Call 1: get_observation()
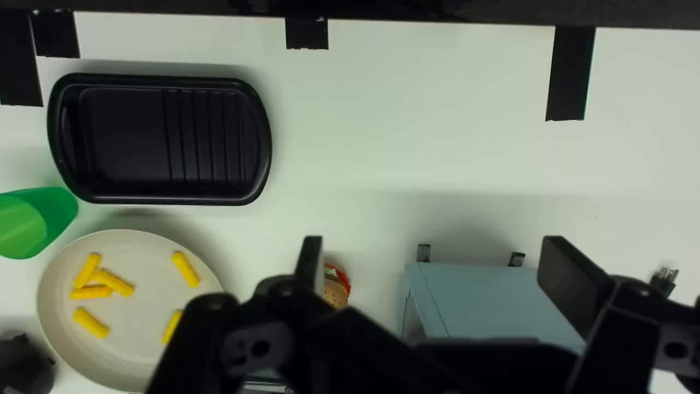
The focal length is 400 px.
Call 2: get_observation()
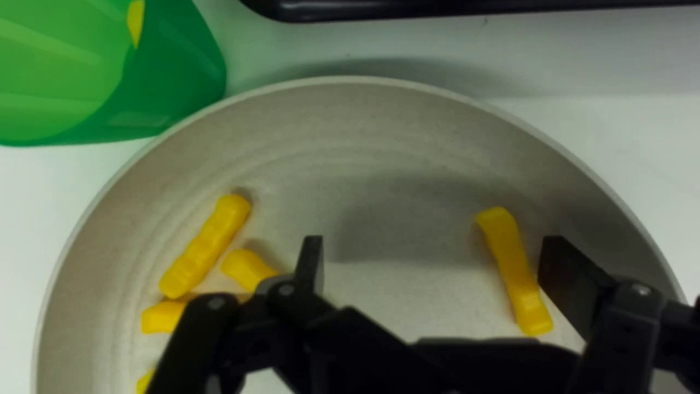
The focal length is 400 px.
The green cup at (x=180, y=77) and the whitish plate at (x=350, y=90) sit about 2.3 in from each other.
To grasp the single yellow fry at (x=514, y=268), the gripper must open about 0.5 in.
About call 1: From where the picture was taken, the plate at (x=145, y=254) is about 21.3 in away.
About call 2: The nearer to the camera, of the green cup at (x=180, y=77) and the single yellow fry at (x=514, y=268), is the green cup.
